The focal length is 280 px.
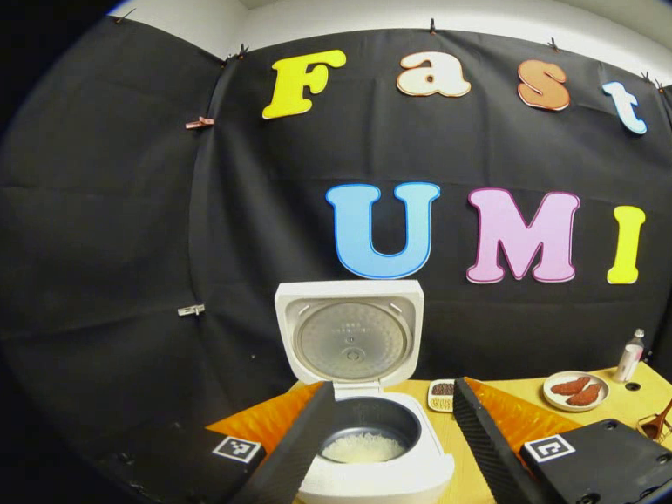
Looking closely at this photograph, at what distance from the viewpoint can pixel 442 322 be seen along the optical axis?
0.748 m

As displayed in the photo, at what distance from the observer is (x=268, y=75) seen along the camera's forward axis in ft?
2.782

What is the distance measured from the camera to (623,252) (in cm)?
53.7

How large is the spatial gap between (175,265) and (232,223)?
0.259 meters

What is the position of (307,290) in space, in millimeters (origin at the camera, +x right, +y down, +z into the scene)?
(-45, 66, 419)

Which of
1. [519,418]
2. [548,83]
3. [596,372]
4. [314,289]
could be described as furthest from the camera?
[548,83]

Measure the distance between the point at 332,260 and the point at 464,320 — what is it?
0.445 metres

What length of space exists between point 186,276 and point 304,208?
49.7cm

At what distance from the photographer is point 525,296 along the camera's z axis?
0.671 metres

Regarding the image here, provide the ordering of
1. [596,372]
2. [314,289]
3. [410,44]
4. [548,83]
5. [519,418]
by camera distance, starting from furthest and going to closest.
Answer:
1. [410,44]
2. [548,83]
3. [596,372]
4. [314,289]
5. [519,418]

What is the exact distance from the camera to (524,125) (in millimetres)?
621

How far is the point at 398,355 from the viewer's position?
0.456 m

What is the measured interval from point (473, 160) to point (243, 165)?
737mm

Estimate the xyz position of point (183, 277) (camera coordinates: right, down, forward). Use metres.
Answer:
(-0.539, 0.097, 0.869)

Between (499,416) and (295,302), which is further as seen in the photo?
(295,302)

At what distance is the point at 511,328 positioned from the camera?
68.5 cm

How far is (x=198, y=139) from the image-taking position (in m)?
0.882

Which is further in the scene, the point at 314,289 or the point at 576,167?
the point at 576,167

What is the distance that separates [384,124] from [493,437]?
0.869 metres

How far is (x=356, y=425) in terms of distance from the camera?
17.78 inches

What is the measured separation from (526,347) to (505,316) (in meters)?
0.148

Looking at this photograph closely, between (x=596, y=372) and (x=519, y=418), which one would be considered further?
(x=596, y=372)

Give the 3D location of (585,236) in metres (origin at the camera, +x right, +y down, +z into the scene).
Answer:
(0.741, -0.057, 0.590)
